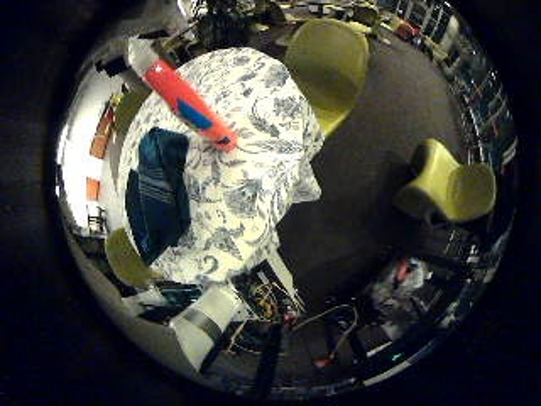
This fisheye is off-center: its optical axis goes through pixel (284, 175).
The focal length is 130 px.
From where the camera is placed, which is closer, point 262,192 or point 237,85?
point 262,192

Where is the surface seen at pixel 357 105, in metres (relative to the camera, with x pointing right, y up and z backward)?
(0.761, 0.690, -1.186)

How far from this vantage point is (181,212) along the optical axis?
0.743ft

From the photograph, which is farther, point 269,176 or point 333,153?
point 333,153

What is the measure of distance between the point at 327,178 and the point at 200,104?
101.4 centimetres

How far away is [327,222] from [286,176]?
0.867 m

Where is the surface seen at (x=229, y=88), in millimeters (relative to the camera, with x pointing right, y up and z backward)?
(-177, 245, -327)

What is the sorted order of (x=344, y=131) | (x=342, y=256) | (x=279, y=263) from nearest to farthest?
(x=279, y=263)
(x=342, y=256)
(x=344, y=131)

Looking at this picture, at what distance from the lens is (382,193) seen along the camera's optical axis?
37.86 inches

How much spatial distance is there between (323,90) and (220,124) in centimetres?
61.2

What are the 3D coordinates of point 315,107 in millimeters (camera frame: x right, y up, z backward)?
(156, 345, -660)

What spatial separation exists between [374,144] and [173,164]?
1404 millimetres

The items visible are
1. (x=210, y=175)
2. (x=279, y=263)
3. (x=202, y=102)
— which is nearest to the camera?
(x=202, y=102)

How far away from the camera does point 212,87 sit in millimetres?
340

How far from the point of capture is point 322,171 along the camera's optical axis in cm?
105.1

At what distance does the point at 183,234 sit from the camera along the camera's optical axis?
0.235 m

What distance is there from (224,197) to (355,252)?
3.705ft

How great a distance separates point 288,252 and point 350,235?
1.722ft

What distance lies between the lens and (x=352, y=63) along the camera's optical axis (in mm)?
419

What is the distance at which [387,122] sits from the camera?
3.648 feet

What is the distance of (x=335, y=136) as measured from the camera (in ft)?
3.674

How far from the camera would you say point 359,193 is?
0.983 meters

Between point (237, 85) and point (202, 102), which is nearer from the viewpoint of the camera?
point (202, 102)
